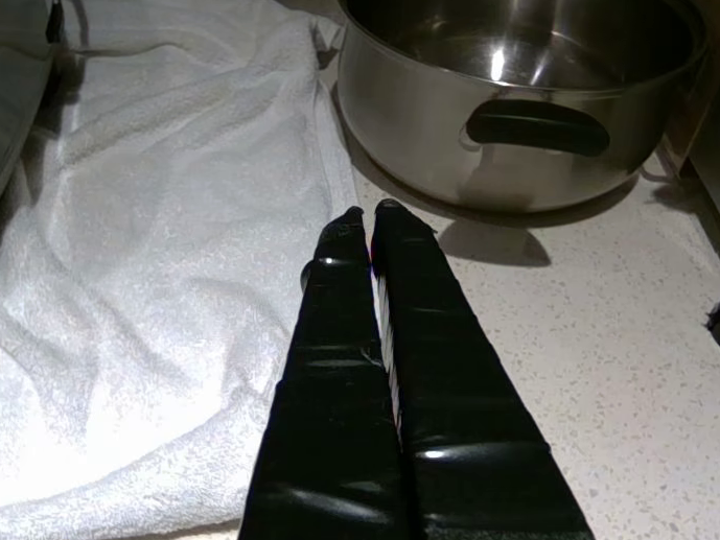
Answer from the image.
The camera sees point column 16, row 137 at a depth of 39.3 centimeters.
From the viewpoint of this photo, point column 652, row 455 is 34.6 centimeters away.
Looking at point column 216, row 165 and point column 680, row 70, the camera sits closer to point column 680, row 70.
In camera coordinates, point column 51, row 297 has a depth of 37.8 centimeters.
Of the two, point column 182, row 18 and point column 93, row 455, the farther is point column 182, row 18.
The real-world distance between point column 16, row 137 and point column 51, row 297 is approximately 10.1 centimeters.
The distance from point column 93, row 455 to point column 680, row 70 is 37.7 centimeters.
